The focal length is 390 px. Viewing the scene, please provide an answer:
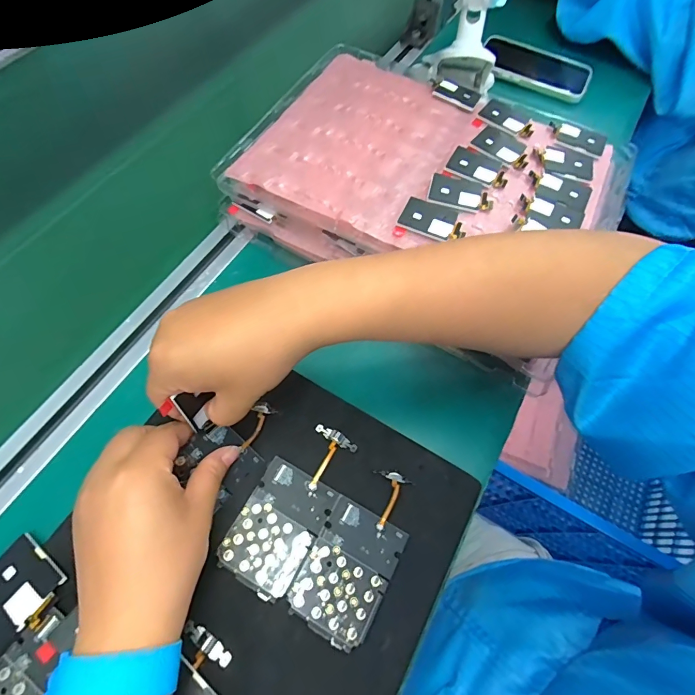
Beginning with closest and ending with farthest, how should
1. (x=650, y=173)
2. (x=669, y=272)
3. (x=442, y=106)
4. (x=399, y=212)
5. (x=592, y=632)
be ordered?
1. (x=669, y=272)
2. (x=592, y=632)
3. (x=399, y=212)
4. (x=442, y=106)
5. (x=650, y=173)

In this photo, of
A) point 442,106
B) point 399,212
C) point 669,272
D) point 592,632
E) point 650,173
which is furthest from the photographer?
point 650,173

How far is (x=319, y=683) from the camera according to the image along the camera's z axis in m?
0.244

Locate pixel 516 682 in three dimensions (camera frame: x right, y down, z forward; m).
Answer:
(0.117, 0.233, 0.274)

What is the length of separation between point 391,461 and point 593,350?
15.8cm

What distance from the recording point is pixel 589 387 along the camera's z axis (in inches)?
9.08

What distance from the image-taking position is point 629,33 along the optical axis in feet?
1.695

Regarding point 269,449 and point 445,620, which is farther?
point 445,620

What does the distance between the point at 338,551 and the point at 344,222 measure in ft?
0.850

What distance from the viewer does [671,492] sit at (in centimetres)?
19.9

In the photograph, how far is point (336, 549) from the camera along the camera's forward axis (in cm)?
27.4

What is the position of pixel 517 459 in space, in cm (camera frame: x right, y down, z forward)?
(37.0, 24.5, 86.0)

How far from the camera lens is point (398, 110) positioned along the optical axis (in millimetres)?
415

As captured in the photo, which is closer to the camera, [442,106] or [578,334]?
[578,334]

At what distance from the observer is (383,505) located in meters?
0.286

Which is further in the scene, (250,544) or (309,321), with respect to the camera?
(250,544)

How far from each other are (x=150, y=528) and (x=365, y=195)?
30.5 cm

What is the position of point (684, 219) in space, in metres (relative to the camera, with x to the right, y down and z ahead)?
(0.606, -0.230, 0.709)

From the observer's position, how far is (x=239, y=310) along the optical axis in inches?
8.42

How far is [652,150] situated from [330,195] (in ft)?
2.161

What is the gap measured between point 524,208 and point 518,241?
0.528 feet

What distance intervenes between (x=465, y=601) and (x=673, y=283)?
309 mm

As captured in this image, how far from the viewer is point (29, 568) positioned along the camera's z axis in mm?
261
